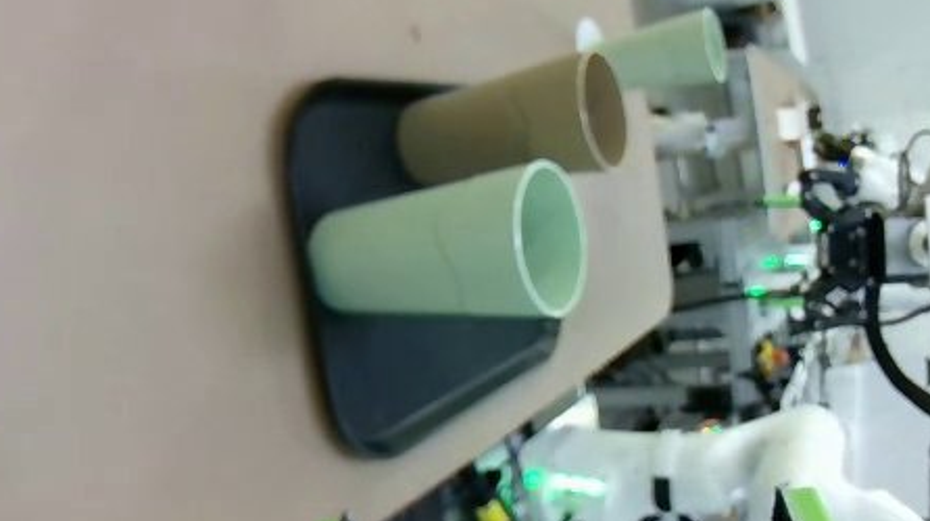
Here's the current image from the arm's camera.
Q1. What is the distance between the camera and the cup at pixel (488, 244)? In mm, please.
A1. 390

Q2. How wide does the cup at pixel (488, 244) measure? In mm, please.
A2. 73

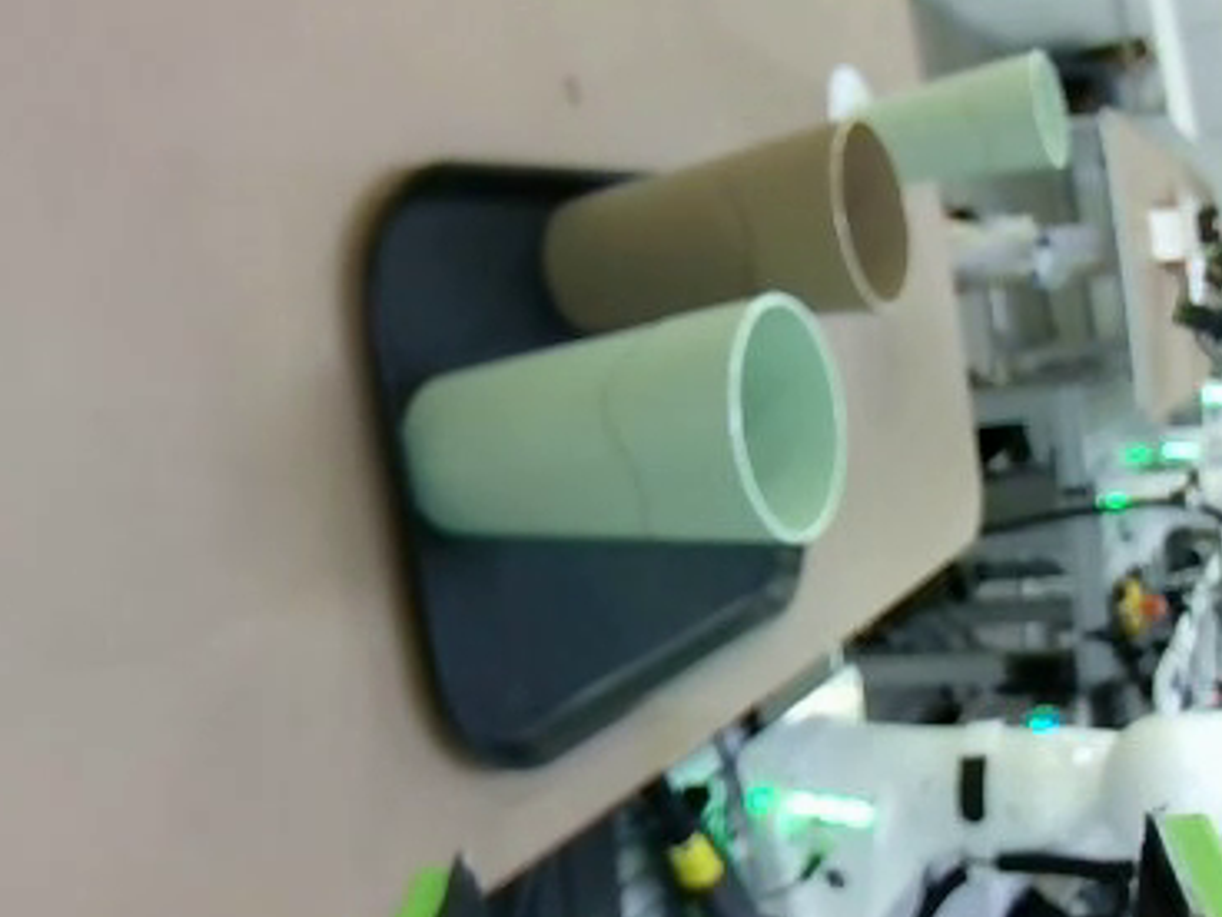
Q3. What is the distance between the camera and the cup at pixel (695, 426)? In mm, please.
A3. 389

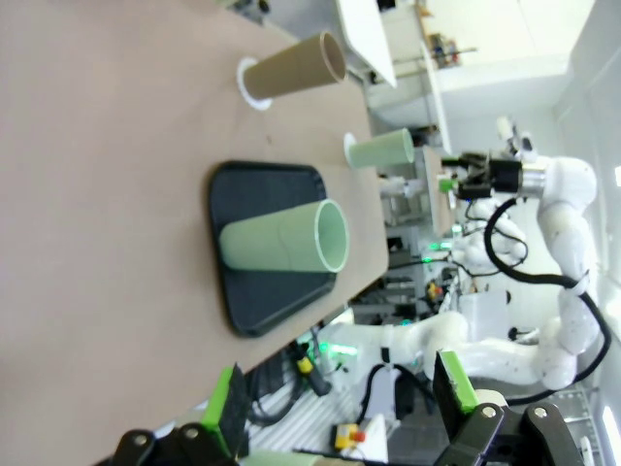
Q4. What is the distance between the camera and the cup at pixel (303, 238)? In mm, please.
A4. 390

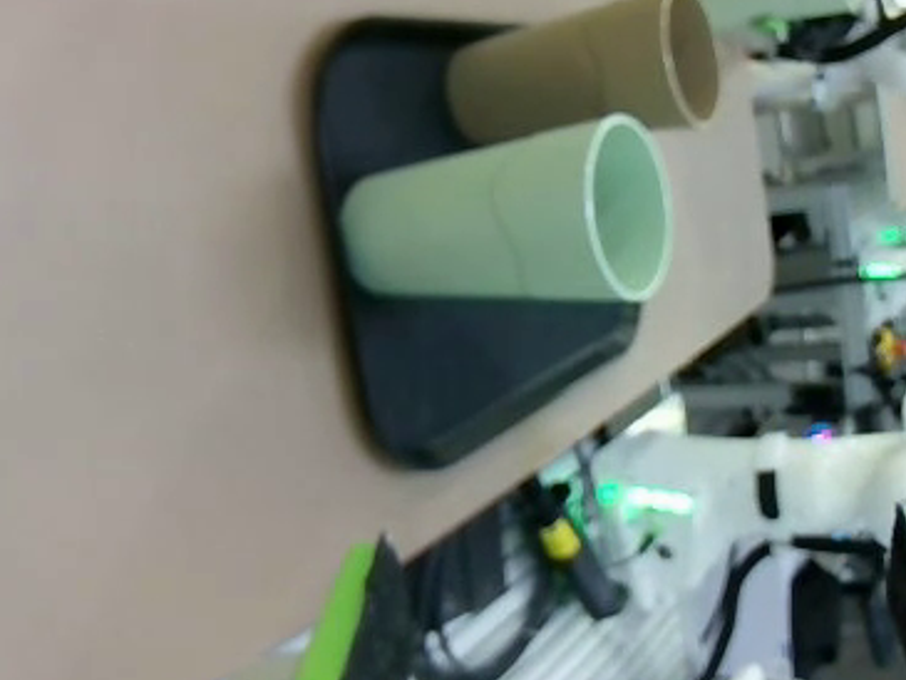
Q5. What is the distance between the camera and the cup at pixel (559, 214)? In mm, please.
A5. 389

